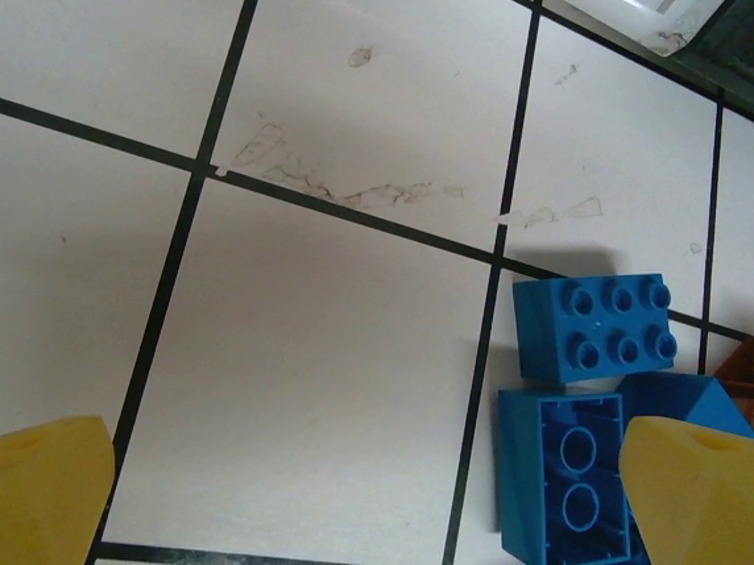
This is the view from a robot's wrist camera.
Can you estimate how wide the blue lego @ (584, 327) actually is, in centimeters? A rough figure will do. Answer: 3 centimeters
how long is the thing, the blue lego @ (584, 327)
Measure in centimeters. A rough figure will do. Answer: 5 centimeters
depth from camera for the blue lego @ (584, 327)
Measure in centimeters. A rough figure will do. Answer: 16 centimeters
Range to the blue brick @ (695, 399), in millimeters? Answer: 159 millimeters
